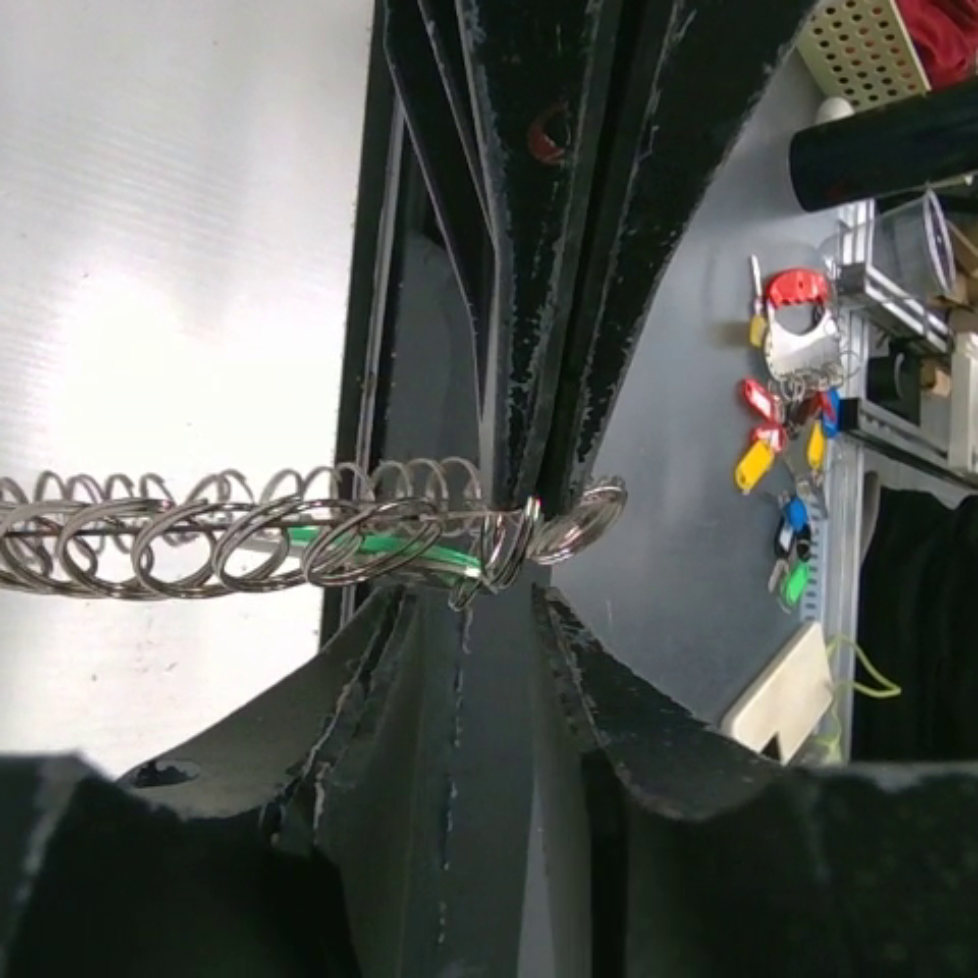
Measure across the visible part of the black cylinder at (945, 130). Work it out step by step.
True size ≈ 6.7 cm
Opposite edges: (934, 93), (959, 177)
Size in the image = √((959 − 934)² + (177 − 93)²) = 88 px
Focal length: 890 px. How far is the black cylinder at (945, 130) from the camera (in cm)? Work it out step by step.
Depth = focal length × true size / size in the image = 890 × 6.7 / 88 = 67.8 cm
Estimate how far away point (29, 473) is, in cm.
31.0
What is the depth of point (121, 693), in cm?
33.2
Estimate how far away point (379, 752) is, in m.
0.10
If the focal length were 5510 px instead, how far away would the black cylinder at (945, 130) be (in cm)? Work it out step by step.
Depth = focal length × true size / size in the image = 5510 × 6.7 / 88 = 419.5 cm
